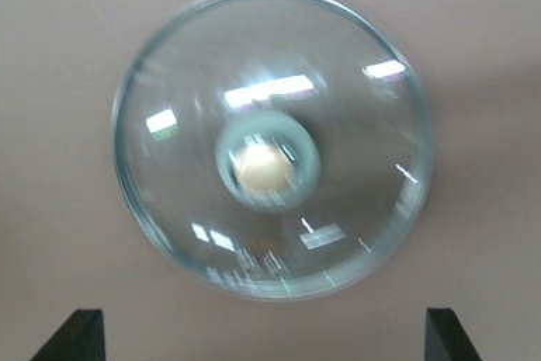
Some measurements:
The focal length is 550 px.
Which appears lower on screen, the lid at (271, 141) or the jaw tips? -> the jaw tips
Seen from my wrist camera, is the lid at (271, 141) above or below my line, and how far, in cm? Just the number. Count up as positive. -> 2.4
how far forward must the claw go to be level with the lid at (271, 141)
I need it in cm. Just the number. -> 22.7
